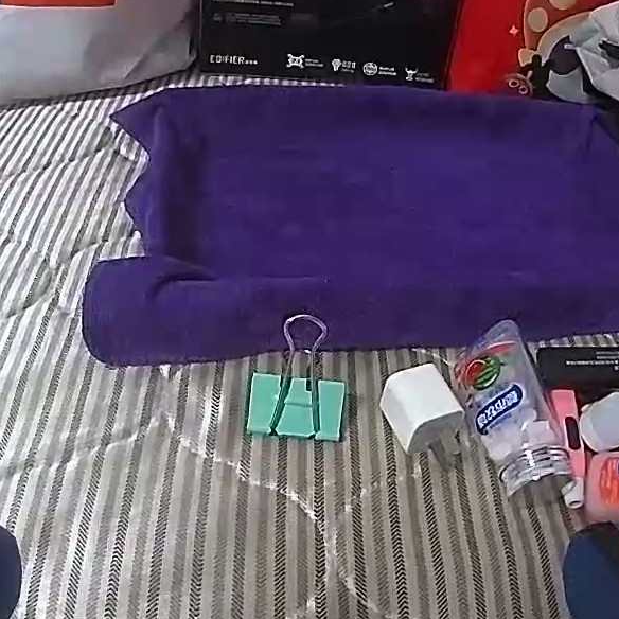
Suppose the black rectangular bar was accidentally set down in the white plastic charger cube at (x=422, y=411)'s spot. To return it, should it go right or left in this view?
right

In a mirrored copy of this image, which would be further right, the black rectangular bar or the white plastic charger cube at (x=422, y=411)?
the white plastic charger cube

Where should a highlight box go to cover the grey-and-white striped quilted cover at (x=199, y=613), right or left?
left

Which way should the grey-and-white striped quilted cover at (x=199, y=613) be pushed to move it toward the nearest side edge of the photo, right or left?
left

